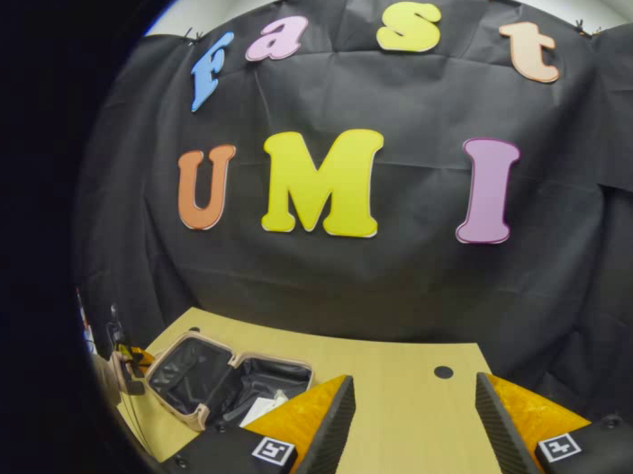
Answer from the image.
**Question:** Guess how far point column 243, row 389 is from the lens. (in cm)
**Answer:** It's 63.3 centimetres away.

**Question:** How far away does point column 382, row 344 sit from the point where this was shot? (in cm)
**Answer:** Maybe 80.6 centimetres.

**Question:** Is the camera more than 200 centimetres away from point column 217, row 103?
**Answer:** No

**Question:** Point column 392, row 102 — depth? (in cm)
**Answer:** Somewhere near 68.2 centimetres.

